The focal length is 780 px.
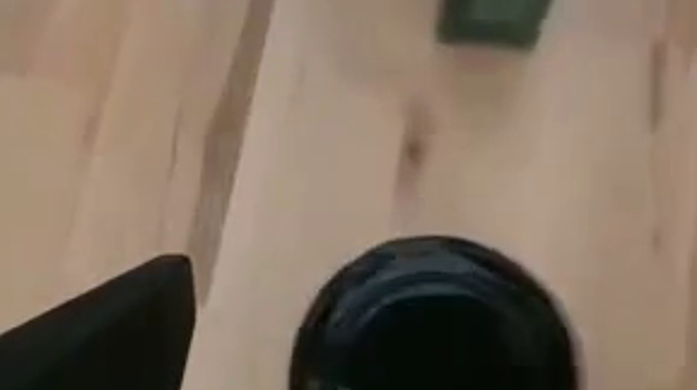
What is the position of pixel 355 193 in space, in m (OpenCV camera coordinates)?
(0.002, -0.001, 0.239)

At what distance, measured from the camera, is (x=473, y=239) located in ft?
0.768

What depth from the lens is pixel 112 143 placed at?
0.807 feet

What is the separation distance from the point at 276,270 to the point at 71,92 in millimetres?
87

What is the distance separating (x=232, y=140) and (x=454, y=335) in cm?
13.7

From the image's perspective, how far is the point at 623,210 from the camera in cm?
23.3

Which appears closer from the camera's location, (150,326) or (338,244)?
(150,326)

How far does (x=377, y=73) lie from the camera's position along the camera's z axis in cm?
24.6

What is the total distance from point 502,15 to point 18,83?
6.05 inches

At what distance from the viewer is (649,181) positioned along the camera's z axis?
0.768 feet

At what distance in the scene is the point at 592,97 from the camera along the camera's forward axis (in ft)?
0.788

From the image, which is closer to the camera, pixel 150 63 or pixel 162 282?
pixel 162 282

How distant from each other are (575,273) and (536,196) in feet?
0.084

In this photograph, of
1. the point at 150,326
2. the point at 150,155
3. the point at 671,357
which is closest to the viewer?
the point at 150,326

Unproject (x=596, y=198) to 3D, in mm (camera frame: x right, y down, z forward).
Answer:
(75, 1, 234)

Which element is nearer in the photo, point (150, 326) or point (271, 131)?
point (150, 326)

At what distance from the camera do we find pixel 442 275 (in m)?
0.126

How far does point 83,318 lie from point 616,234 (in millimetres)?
183

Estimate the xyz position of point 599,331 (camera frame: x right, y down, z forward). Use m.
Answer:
(0.073, 0.040, 0.227)

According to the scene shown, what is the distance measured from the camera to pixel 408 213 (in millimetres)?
237

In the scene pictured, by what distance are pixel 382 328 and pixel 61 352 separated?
58mm

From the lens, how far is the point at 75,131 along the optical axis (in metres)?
0.247

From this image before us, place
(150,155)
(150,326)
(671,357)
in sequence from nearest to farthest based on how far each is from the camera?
(150,326) → (671,357) → (150,155)
